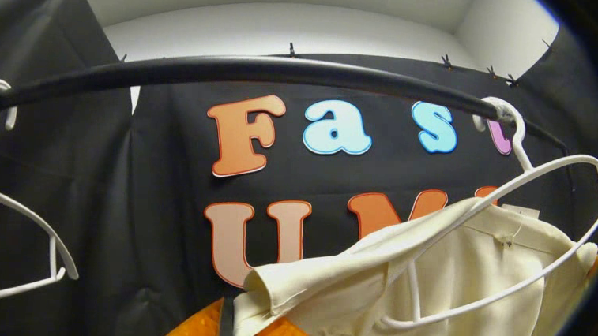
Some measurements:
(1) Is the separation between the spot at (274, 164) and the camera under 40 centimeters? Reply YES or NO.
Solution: NO
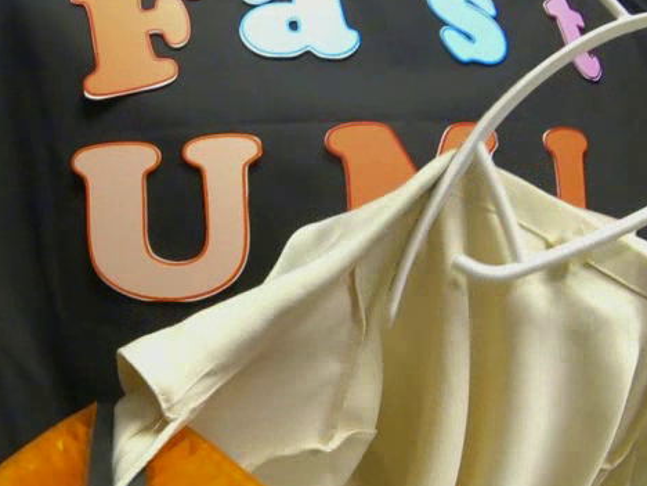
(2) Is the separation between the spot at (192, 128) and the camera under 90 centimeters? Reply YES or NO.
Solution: YES
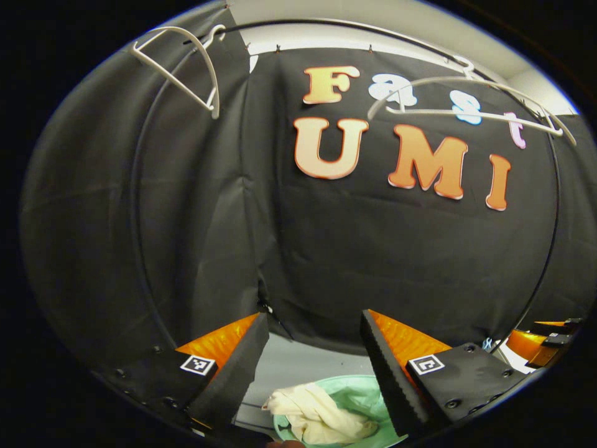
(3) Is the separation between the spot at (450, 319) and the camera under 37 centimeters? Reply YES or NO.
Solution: NO
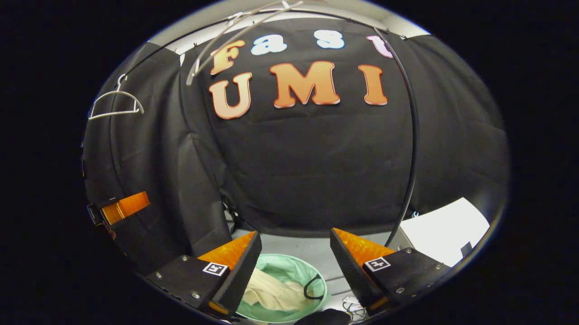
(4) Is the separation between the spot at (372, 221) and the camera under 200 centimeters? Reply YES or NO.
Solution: YES
